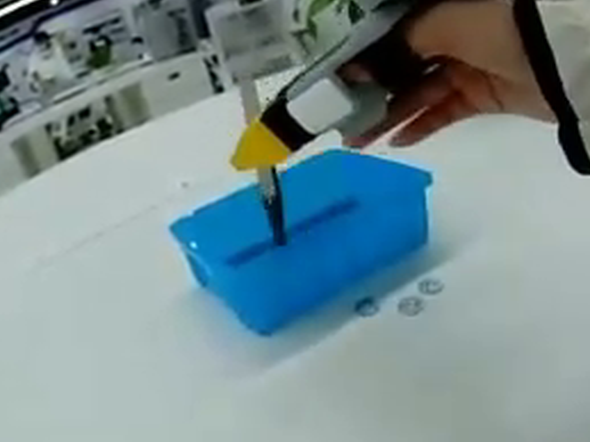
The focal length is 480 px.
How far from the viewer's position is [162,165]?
0.71 m

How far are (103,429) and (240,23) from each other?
8.628ft

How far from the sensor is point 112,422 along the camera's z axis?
0.26m

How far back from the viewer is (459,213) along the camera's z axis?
1.267 ft

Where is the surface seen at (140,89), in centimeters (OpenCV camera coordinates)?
(-86.3, -78.6, 261.1)

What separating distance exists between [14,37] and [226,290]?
227.79 inches

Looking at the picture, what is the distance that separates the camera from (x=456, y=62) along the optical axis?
221 mm

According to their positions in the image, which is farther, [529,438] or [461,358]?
[461,358]

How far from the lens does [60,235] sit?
57.4 cm

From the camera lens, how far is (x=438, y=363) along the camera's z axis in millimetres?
247

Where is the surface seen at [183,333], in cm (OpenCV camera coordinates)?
(-7.8, 7.8, 32.4)

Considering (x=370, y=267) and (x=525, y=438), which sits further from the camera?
(x=370, y=267)

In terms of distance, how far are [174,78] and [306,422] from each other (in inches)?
104.52

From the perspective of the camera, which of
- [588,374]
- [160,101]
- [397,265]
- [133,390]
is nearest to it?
[588,374]

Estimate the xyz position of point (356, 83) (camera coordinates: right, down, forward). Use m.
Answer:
(0.028, -0.064, 0.213)

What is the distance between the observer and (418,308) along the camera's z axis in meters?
0.29

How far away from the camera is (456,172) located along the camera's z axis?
458 millimetres

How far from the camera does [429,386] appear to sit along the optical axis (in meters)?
0.23

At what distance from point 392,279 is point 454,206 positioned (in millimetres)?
115

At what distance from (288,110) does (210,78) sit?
8.628ft

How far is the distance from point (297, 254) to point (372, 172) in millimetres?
134

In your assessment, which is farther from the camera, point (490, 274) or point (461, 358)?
point (490, 274)

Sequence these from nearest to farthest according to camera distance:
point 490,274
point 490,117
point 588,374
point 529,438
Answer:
point 529,438
point 588,374
point 490,274
point 490,117
